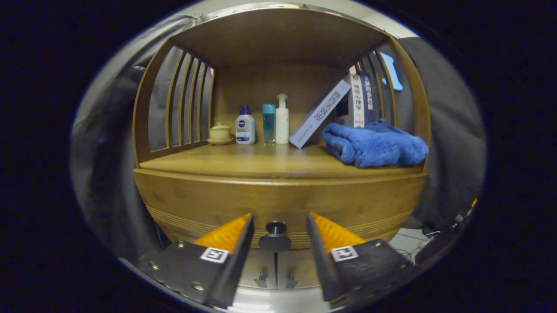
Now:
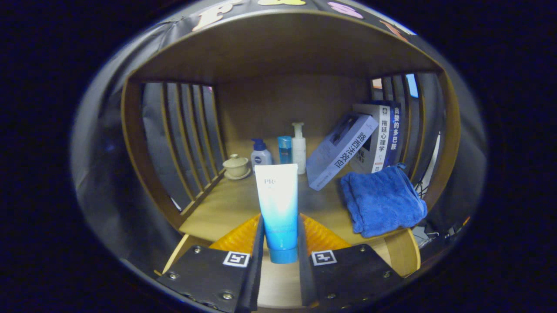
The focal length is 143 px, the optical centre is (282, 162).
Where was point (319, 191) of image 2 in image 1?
[301, 149]
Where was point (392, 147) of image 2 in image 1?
[369, 107]
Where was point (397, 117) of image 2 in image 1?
[367, 83]
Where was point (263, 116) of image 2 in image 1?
[252, 94]
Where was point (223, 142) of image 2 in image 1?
[212, 116]
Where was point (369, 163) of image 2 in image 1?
[349, 123]
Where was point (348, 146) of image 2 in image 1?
[325, 101]
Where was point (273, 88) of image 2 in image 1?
[263, 73]
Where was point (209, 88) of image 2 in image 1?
[212, 69]
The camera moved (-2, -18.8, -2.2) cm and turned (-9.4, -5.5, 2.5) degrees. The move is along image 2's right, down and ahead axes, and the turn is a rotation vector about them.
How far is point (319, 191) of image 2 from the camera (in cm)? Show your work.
In image 1: (301, 149)
Lens distortion: too large to triangulate
Depth ≈ 36.0 cm
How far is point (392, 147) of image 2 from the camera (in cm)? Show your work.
In image 1: (369, 107)
Lens distortion: too large to triangulate
Depth ≈ 27.7 cm
